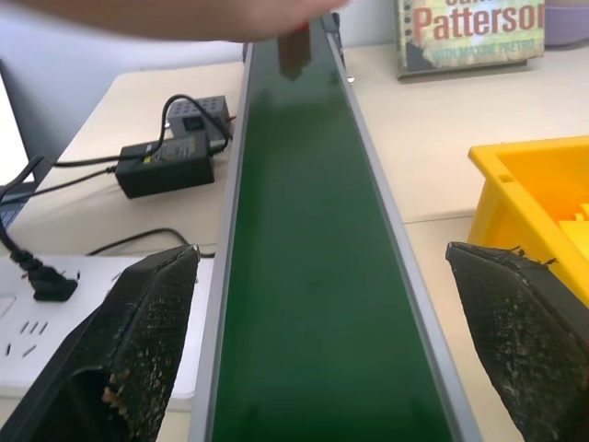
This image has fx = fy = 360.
the point at (308,328) distance from the power adapter at (166,166) = 25.6 centimeters
depth of the power adapter at (166,166) = 34.5 centimeters
sensor-to-point at (443,208) distance = 29.6 centimeters
depth of the point at (216,185) = 36.3 centimeters
range delta the point at (504,65) minus the point at (344,129) = 24.0 centimeters
camera range to the point at (308,328) = 14.5 centimeters
camera-to-point at (222,134) distance = 41.1 centimeters
the point at (172,135) distance from lens = 43.3 centimeters
